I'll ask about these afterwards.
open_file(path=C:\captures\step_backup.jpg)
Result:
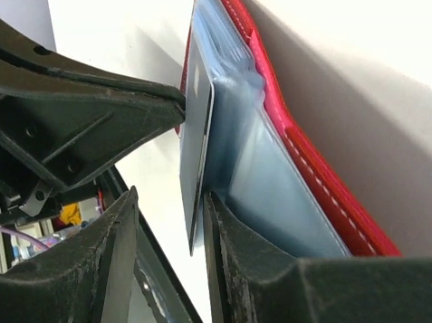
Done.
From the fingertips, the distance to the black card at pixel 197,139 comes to 2.9 cm.
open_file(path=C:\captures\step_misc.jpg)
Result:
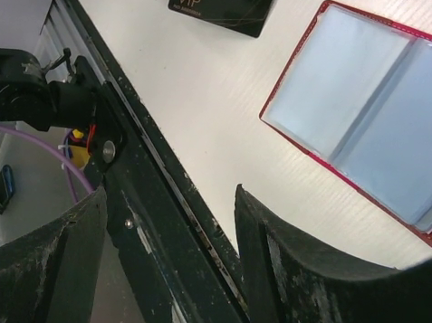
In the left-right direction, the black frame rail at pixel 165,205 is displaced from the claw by 1.4 cm left.
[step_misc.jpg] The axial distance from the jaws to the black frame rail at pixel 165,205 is 12.7 cm.
